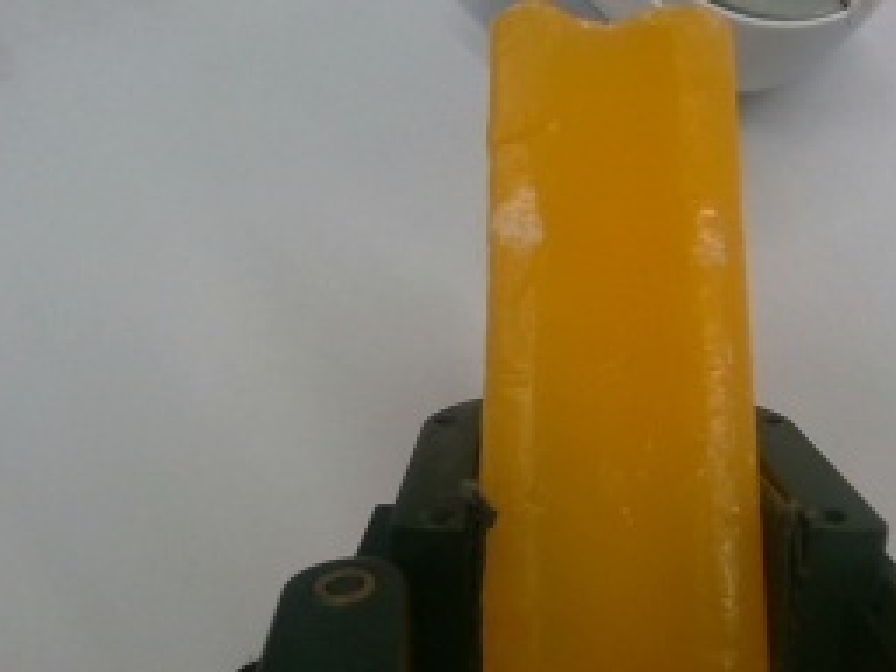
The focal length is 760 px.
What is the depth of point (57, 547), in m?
0.208
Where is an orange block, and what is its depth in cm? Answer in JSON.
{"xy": [624, 600], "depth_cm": 7.8}
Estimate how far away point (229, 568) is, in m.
0.206
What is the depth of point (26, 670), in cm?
19.9
